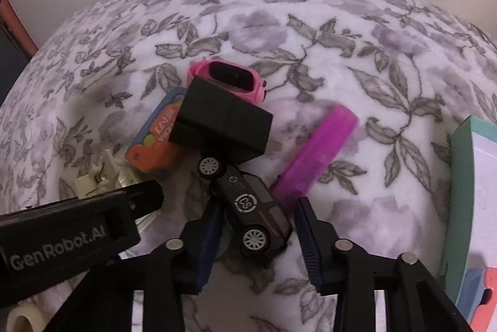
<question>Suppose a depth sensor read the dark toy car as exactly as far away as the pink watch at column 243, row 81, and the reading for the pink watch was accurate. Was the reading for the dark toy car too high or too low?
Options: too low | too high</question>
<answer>too high</answer>
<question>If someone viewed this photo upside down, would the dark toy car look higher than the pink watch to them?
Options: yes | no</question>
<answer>yes</answer>
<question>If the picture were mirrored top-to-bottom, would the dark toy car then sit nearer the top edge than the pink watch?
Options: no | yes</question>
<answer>yes</answer>
